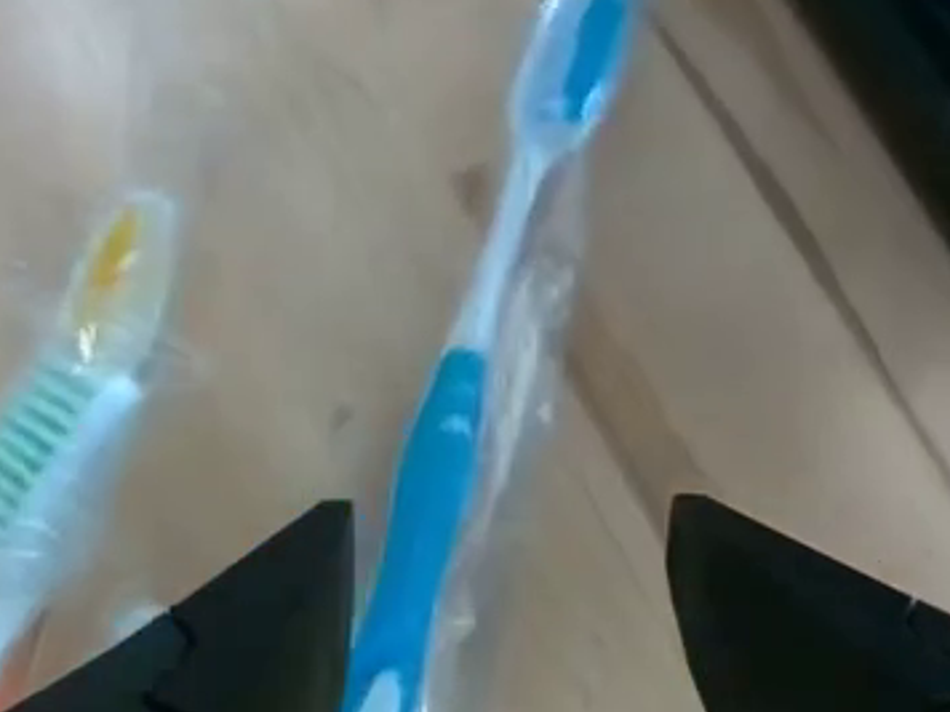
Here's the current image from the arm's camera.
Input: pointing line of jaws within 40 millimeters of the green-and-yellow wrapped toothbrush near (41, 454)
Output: No.
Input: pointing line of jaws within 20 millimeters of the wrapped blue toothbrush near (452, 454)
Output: Yes.
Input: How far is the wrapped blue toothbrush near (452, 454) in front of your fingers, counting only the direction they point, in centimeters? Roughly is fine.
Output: ~2 centimeters.
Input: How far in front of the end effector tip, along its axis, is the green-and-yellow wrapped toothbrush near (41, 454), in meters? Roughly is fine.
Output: ~0.03 meters.
